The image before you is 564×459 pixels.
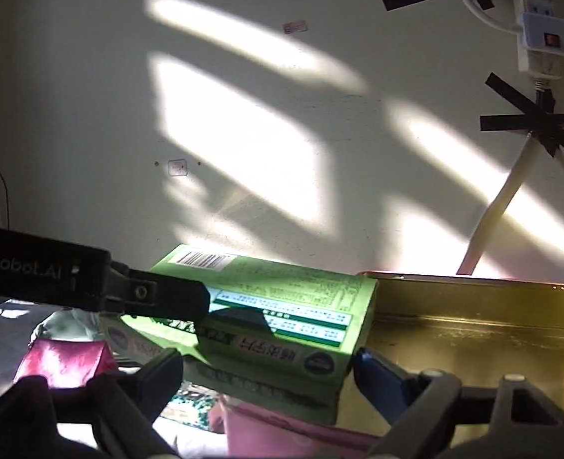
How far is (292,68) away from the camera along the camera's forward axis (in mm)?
445

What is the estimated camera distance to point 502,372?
30.3 cm

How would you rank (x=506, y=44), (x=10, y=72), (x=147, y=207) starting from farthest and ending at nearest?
(x=10, y=72)
(x=147, y=207)
(x=506, y=44)

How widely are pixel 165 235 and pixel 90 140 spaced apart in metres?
0.225

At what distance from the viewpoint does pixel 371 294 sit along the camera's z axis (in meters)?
0.151

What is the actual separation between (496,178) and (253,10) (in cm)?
37.6

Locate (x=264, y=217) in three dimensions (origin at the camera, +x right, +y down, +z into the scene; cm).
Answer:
(-2.3, -1.6, 49.6)

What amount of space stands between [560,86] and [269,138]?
1.256 ft

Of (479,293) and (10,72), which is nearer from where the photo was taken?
(479,293)

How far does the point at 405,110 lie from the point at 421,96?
26 mm

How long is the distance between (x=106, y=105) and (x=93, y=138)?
0.061 meters

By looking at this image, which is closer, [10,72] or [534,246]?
[534,246]

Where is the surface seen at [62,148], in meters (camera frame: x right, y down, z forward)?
(-0.402, -0.160, 0.597)

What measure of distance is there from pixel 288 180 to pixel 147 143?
231 mm

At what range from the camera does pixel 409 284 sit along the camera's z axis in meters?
0.437

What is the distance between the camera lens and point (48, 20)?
0.558 metres

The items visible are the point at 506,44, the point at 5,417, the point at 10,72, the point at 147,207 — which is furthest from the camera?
the point at 10,72

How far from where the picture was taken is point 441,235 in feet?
1.393

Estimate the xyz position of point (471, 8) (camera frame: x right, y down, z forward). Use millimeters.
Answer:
(198, -238, 307)

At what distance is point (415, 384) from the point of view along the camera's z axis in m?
0.093

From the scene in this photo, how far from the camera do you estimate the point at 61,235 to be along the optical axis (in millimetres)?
638

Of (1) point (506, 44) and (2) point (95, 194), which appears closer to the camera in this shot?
(1) point (506, 44)

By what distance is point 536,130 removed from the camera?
0.356m
